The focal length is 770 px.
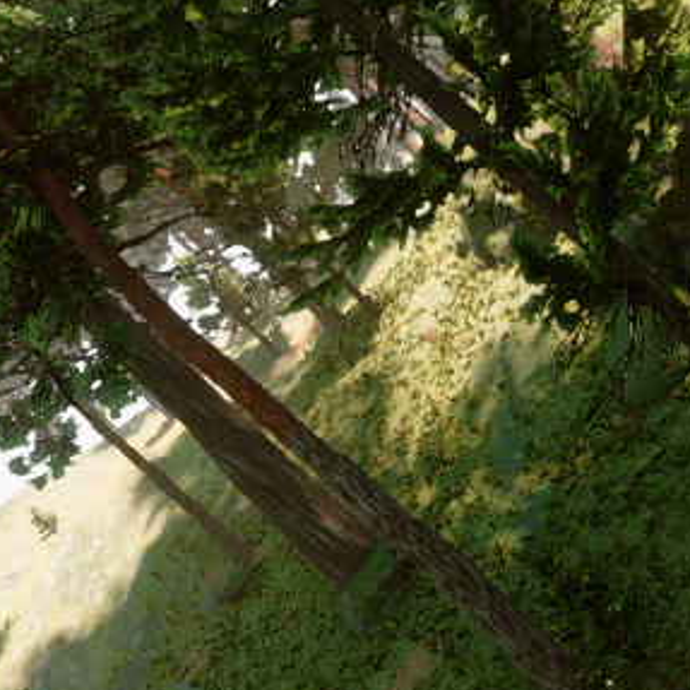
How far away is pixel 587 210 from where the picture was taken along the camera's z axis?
10.3 metres

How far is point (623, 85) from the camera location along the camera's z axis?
12626 mm

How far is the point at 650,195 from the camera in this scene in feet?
39.0

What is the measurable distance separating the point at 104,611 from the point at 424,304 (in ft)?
78.9

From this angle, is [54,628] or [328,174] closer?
[54,628]

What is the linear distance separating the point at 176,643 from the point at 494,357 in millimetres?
18301

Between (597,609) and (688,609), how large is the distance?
97.5 inches

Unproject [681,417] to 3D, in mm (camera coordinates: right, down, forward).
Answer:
(7490, 1482, 17742)

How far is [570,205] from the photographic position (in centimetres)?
1260

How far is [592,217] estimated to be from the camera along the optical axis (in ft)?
35.8

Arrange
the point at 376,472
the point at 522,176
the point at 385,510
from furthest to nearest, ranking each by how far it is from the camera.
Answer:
the point at 376,472 → the point at 385,510 → the point at 522,176

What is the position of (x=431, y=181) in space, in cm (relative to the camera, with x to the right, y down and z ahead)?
(140, -275, 1246)

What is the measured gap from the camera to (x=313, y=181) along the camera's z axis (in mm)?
61262

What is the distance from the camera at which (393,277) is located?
125 feet

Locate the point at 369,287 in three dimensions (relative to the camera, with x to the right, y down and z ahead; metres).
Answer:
(1.22, -3.32, 41.04)

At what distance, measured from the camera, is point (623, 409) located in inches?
738

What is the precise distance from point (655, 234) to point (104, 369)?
504 inches

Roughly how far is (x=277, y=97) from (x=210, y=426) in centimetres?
1308

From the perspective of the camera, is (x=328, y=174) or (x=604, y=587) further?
(x=328, y=174)

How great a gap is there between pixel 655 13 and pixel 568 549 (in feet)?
38.8

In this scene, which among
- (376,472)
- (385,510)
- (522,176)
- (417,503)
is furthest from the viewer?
(376,472)

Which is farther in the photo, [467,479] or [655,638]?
[467,479]

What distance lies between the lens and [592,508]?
61.1ft
